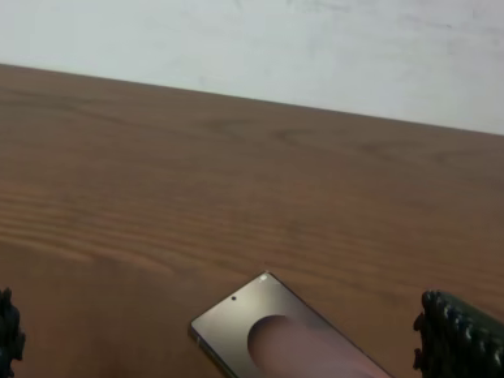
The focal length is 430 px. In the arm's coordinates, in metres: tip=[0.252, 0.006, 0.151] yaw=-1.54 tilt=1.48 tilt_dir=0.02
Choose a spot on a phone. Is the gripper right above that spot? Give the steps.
Phone: at (284, 357)
Where the gripper would land: below the picture
Error right in the picture ~ 0.057 m
Error up in the picture ~ 0.095 m
Picture right, in the arm's axes = (cos(yaw), sin(yaw)) = (cos(-1.54), sin(-1.54)) = (0.031, -1.000)
Picture up, in the arm's axes = (-sin(yaw), cos(yaw)) = (1.000, 0.031)
Move = error right * picture right + error up * picture up = 0.057 * (0.031, -1.000) + 0.095 * (1.000, 0.031) = (0.097, -0.054) m
Target = tip + move = (0.252, 0.006) + (0.097, -0.054) = (0.349, -0.048) m
Length of the move = sqrt(0.097**2 + (-0.054)**2) = 0.111 m
Lined up (within 0.02 m)? 0.111 >= 0.02, so no
